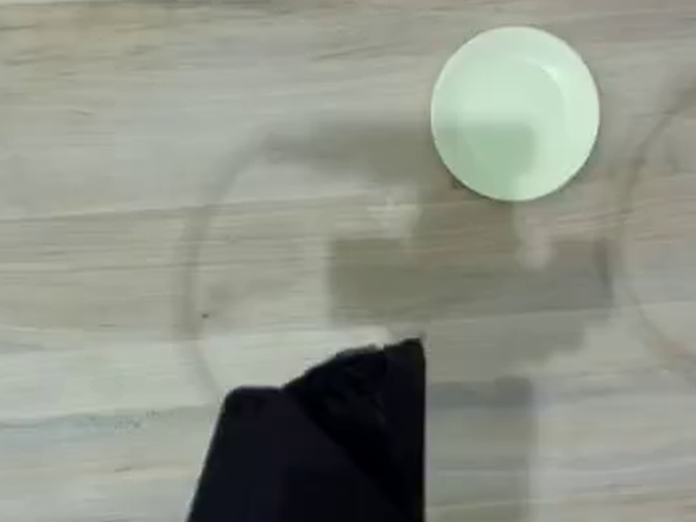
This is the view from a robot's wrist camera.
* **the plate near x=517, y=91 real width:** 0.11 m
* **range to the plate near x=517, y=91:** 0.49 m
